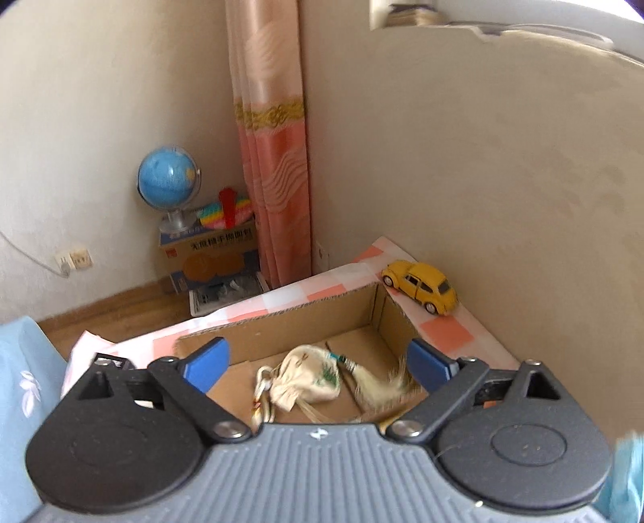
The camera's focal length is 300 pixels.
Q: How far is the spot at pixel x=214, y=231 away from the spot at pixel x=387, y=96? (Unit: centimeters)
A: ~69.6 cm.
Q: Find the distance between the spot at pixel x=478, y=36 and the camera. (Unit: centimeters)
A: ~21.7 cm.
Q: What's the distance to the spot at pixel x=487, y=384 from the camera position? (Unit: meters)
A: ~0.080 m.
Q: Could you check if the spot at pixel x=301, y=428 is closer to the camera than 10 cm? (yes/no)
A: Yes.
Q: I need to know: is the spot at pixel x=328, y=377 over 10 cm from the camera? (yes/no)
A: Yes.
